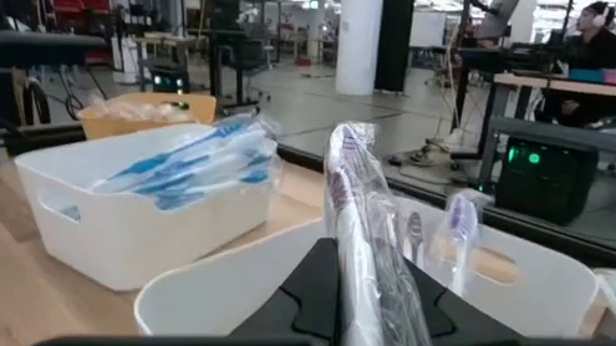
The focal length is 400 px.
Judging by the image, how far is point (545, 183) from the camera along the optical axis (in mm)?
2686

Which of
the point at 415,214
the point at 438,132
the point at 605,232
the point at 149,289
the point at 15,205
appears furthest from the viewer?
the point at 438,132

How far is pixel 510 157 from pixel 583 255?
8.991 feet

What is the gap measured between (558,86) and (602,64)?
1.751 ft

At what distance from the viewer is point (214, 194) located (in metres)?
0.337

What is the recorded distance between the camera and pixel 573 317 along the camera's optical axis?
0.192m

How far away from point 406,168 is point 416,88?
2.836 meters

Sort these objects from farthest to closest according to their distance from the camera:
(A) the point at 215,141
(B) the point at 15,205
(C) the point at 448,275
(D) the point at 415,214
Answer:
(B) the point at 15,205 > (A) the point at 215,141 > (D) the point at 415,214 > (C) the point at 448,275

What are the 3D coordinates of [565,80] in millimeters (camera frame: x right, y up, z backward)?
(1700, 612, -2651)

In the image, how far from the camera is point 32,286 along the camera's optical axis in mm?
300

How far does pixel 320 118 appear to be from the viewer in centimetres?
523.2

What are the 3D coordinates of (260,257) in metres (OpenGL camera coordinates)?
(-0.027, -0.047, -0.227)

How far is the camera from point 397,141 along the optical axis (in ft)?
14.334

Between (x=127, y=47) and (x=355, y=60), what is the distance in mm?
3098

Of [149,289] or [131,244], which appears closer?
[149,289]

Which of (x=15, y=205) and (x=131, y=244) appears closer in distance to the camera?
(x=131, y=244)

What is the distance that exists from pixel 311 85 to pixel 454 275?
6.335 meters

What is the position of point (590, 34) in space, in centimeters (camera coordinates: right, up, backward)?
(231.9, 114.0, -330.2)

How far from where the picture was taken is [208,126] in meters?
0.466

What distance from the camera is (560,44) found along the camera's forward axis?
10.156ft

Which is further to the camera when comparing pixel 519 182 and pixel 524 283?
pixel 519 182

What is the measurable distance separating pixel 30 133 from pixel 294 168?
0.414 metres

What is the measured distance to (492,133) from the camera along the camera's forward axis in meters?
3.118
